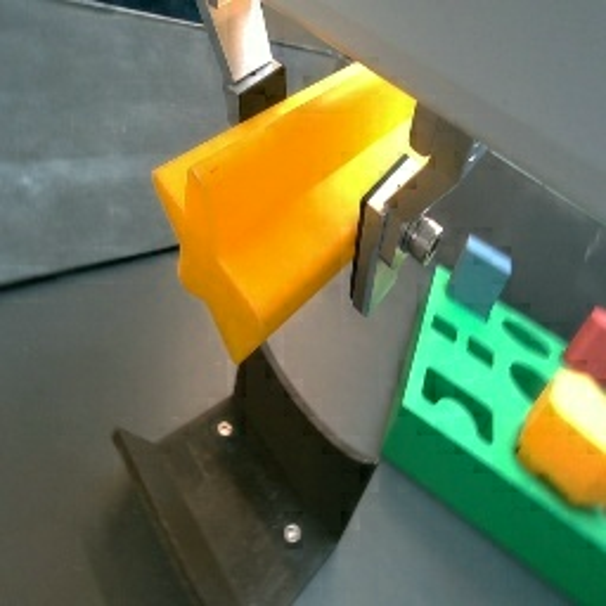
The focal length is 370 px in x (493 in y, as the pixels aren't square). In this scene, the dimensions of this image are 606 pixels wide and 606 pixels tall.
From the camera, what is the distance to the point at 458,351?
36.5 cm

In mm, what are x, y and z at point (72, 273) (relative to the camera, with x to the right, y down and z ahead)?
(-214, -21, 350)

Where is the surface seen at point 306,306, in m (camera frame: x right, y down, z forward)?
(0.012, 0.003, 0.427)

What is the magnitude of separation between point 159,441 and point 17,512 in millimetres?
84

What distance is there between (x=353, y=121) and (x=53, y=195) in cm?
31.9

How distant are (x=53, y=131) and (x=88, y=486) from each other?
10.18 inches

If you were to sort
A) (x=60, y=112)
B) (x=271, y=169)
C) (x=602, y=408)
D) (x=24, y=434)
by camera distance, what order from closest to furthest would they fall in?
(x=271, y=169)
(x=24, y=434)
(x=602, y=408)
(x=60, y=112)

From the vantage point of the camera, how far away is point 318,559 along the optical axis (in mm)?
242

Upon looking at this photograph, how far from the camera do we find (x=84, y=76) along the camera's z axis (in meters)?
0.373

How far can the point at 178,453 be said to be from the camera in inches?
10.28

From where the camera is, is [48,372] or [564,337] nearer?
[48,372]

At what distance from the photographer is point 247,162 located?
4.45 inches

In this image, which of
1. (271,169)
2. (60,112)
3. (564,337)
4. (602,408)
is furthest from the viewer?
(564,337)

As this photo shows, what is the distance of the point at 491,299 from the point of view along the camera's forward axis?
41.0 centimetres

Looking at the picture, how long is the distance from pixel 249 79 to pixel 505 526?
0.308m

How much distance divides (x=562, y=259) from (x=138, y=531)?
0.553 metres

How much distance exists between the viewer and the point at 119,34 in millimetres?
404

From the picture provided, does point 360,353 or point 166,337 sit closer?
point 166,337

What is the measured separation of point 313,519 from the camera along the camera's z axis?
0.258 meters

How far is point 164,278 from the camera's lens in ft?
1.261

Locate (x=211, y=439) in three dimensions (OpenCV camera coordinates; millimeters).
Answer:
(-63, 76, 275)

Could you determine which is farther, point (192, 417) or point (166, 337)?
point (166, 337)

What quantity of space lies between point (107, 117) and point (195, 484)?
0.302m
